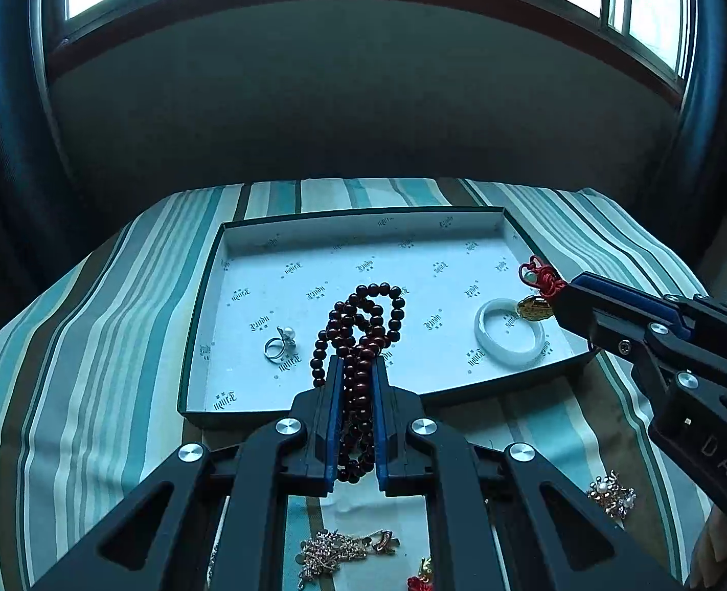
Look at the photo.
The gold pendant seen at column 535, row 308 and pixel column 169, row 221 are 47.2 centimetres apart.
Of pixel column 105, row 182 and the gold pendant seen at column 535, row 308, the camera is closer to the gold pendant seen at column 535, row 308.
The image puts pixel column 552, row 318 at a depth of 27.4 centimetres.
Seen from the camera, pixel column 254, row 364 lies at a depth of 23.4 centimetres.
